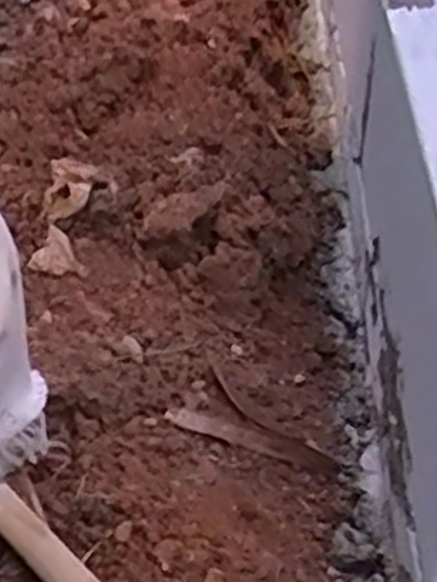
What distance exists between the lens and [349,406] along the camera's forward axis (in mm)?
894

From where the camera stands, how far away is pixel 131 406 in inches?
29.04

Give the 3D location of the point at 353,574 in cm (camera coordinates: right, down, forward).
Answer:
(11.4, 23.8, 73.1)

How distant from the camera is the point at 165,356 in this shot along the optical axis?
2.600 feet

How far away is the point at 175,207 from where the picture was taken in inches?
35.70

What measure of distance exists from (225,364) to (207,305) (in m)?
0.090

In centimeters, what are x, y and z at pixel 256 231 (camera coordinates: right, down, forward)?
(4.0, -5.9, 94.9)

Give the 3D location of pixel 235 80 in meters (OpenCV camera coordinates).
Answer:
(0.024, -0.277, 1.270)

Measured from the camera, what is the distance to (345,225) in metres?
1.115

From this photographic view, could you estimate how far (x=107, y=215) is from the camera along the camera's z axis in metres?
0.923

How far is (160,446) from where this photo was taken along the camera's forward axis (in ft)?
2.345

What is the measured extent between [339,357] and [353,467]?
177 millimetres

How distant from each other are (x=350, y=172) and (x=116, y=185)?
339 mm

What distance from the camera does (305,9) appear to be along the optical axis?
1795 millimetres

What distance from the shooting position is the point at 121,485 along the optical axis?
67.9 centimetres

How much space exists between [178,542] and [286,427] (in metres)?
0.227

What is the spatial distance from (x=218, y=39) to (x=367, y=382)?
63.9cm
